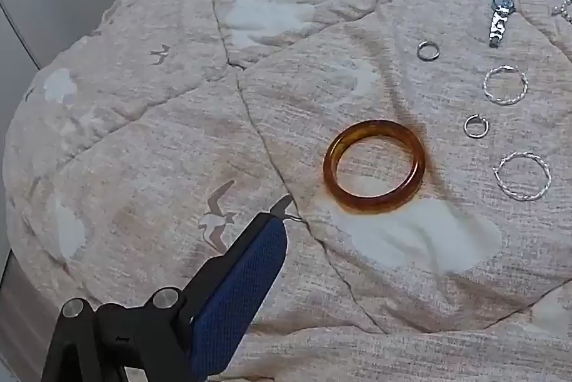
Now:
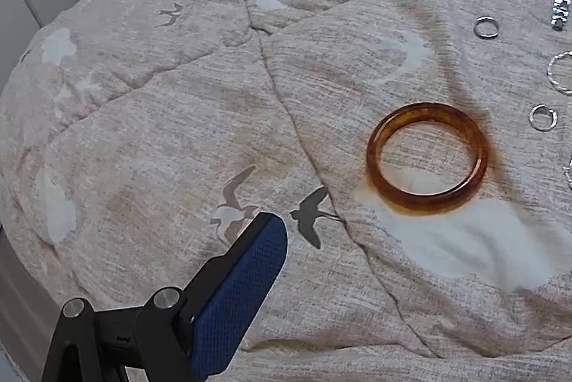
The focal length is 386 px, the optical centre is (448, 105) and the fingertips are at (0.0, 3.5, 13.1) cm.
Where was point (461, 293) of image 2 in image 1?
[400, 277]
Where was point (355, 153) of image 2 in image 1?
[314, 166]
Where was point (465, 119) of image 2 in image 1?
[406, 132]
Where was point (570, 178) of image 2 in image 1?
[499, 178]
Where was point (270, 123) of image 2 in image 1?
[245, 143]
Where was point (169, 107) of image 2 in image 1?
[162, 135]
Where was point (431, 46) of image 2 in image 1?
[378, 71]
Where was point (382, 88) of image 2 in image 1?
[337, 110]
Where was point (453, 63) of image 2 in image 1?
[395, 84]
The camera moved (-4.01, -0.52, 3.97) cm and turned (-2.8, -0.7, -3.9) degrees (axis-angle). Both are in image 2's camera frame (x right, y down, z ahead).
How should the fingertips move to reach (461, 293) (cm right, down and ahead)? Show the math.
Match in image 1: (400, 277)
Lens distortion: too large to triangulate
Estimated depth ≈ 18.5 cm
Right of the camera ≈ 0.7 cm
Down from the camera ≈ 9.8 cm
From the fingertips = (right, down, depth) - fingertips = (0.7, 9.8, 18.5) - (0.0, 3.5, 13.1) = (0.7, 6.3, 5.4) cm
Between the fingers? no
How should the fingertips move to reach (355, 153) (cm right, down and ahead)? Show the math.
Match in image 1: (314, 166)
Lens distortion: too large to triangulate
Estimated depth ≈ 23.5 cm
Right of the camera ≈ -5.8 cm
Down from the camera ≈ 3.0 cm
From the fingertips = (right, down, depth) - fingertips = (-5.8, 3.0, 23.5) - (0.0, 3.5, 13.1) = (-5.8, -0.5, 10.4) cm
Between the fingers? no
